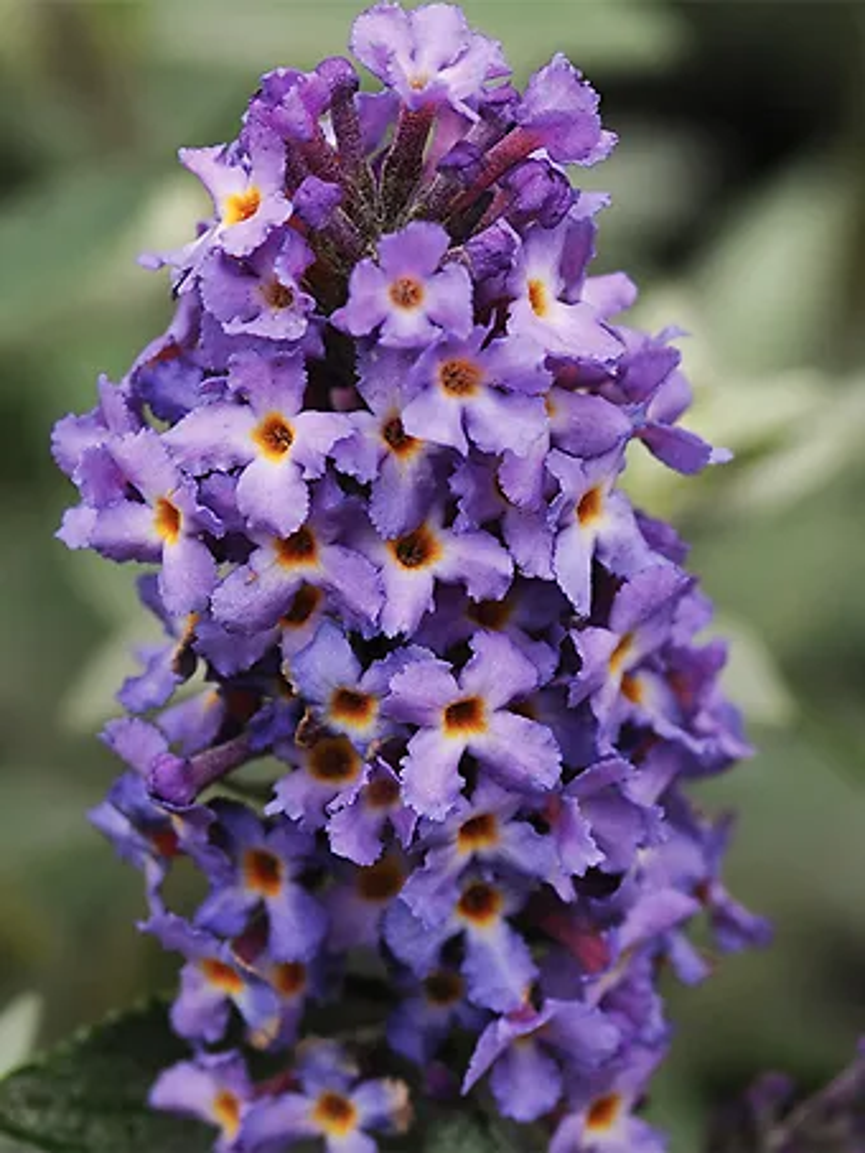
Input: Find the distance between the individual purple floret at column 408, row 291 and the camera. Measure in inches. No need to be exact.
Output: The camera is 7 inches from the individual purple floret at column 408, row 291.
Input: depth of the dark purple flower at column 263, row 887
Measure in inches. No need to be exact.
Output: 8 inches or so.
